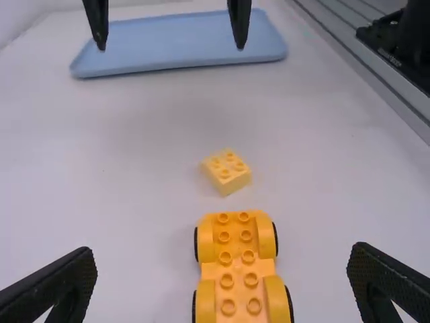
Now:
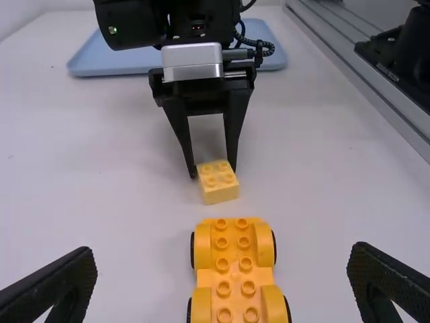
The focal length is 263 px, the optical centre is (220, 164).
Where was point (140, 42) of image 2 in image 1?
moved
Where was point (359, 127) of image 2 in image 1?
[361, 115]
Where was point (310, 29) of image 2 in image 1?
[311, 16]
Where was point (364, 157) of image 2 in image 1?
[366, 146]
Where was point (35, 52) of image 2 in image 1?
[38, 55]
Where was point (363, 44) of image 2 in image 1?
[365, 29]
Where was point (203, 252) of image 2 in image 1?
[207, 246]
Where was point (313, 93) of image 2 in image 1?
[314, 82]
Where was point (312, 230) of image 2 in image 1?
[314, 220]
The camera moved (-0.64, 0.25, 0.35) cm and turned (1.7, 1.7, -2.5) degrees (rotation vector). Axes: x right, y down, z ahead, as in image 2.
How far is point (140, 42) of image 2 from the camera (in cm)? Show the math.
Same point in image 1: it moved, so can't triangulate
Depth by eye ≈ 23.2 cm
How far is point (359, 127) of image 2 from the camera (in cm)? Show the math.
Same point in image 1: (361, 115)
Lens distortion: small
With the camera's turn undone = (361, 115) rotated by (-1.7, -1.7, 2.5) degrees = (352, 130)
Parallax in x = 352 − 359 = -7 px, too small to triangulate
Depth by eye ≈ 33.8 cm
